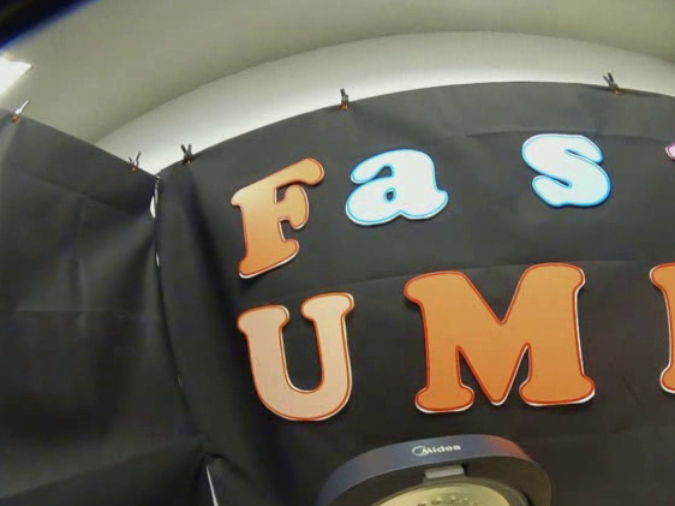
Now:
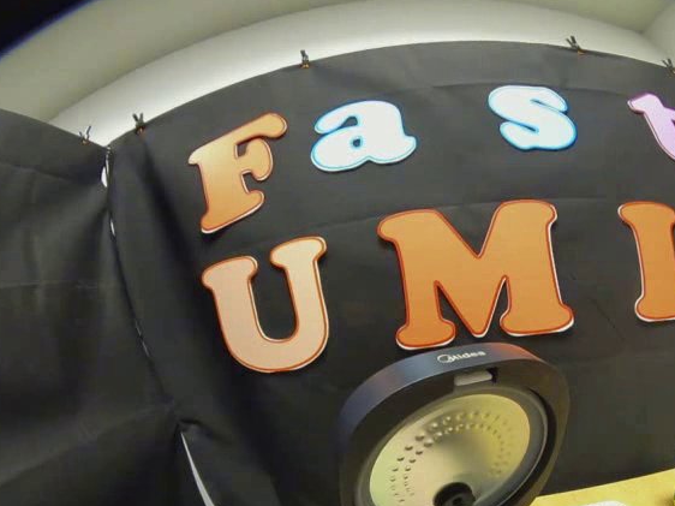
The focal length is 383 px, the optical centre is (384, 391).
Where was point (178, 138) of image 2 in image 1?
[222, 175]
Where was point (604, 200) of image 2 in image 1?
[636, 261]
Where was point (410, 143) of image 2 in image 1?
[441, 198]
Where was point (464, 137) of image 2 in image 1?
[496, 192]
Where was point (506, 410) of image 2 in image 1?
[486, 497]
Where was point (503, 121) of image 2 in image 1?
[536, 175]
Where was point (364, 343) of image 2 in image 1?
[384, 402]
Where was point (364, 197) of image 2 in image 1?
[394, 254]
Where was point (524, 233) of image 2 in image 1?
[550, 299]
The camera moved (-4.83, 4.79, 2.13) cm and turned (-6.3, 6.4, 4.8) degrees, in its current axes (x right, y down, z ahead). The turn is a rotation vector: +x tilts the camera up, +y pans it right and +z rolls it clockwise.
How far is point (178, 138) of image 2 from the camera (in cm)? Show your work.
Same point in image 1: (222, 175)
Lens distortion: too large to triangulate
Estimated depth ≈ 74.3 cm
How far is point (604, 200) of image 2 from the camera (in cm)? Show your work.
Same point in image 1: (636, 261)
Lens distortion: too large to triangulate
Estimated depth ≈ 62.3 cm
